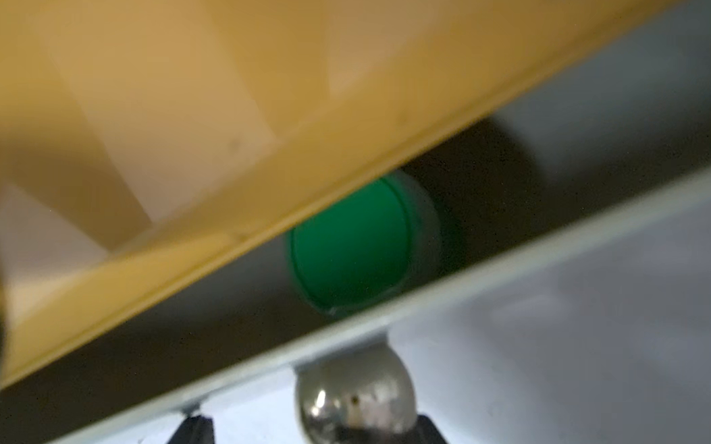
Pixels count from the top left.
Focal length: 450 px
The distance from the camera to the surface at x=477, y=361 is five inches.
The estimated depth of the surface at x=389, y=391 from the camera is four inches.
The surface at x=302, y=394 and the surface at x=689, y=416 differ in depth, and the closer of them is the surface at x=302, y=394.
The distance from the camera to the surface at x=710, y=284 comes out to five inches.
